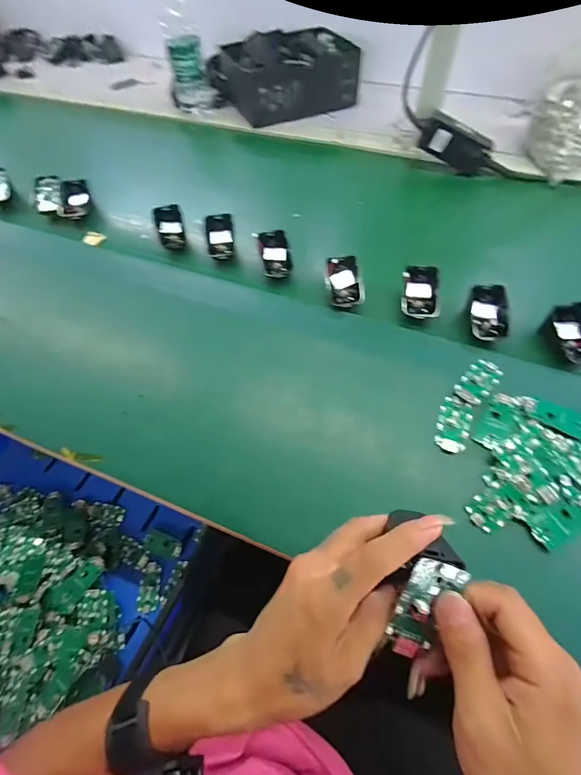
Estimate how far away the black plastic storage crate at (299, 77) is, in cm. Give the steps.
Edges: (221, 70), (360, 70)
Physical size ≈ 28.5 cm
Apparent size = 360 - 221 = 139 px
Focal length ≈ 360 px
Depth = focal length * physical size / apparent size = 360 * 28.5 / 139 = 73.8 cm
